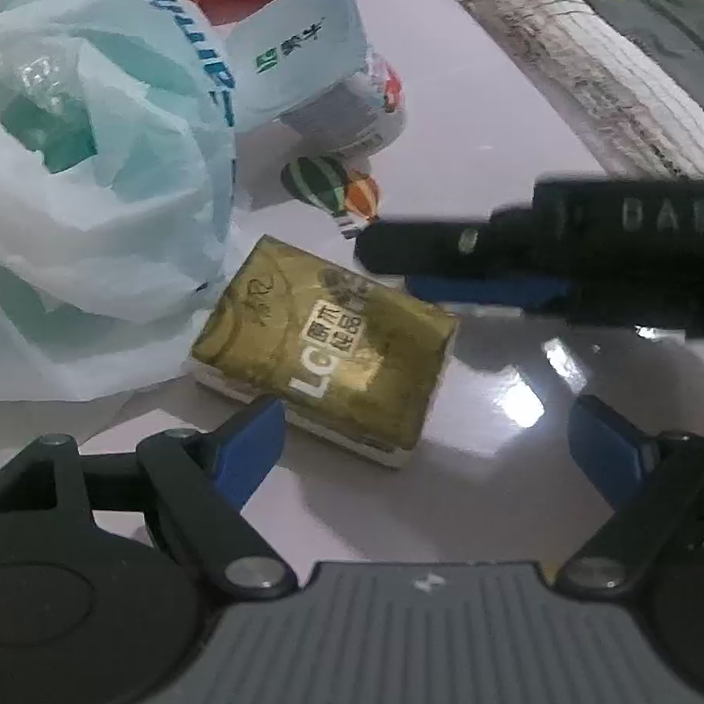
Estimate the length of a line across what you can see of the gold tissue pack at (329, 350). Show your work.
True size ≈ 7.4 cm
Endpoints: (219, 301), (434, 397)
Size in pixels = √((434 - 219)² + (397 - 301)²) = 235 px
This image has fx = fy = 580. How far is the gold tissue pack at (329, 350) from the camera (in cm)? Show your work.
Depth = focal length · true size / size in pixels = 580 · 7.4 / 235 = 18.3 cm
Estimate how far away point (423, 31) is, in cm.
33.4
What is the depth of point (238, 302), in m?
0.18
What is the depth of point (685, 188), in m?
0.11
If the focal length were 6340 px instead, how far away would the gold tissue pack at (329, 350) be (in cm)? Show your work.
Depth = focal length · true size / size in pixels = 6340 · 7.4 / 235 = 199.6 cm
